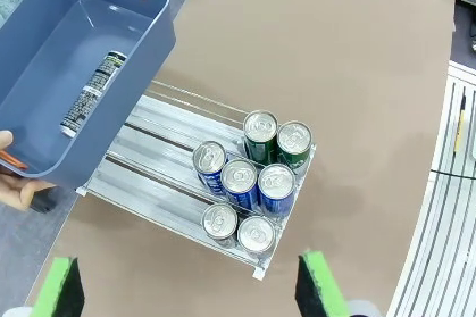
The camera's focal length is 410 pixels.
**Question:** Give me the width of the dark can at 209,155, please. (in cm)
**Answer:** 4

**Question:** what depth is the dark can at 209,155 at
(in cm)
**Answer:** 59

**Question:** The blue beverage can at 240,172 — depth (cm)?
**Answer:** 57

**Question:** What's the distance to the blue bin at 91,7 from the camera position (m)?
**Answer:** 0.59

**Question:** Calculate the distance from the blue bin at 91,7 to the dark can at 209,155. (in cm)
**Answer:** 29

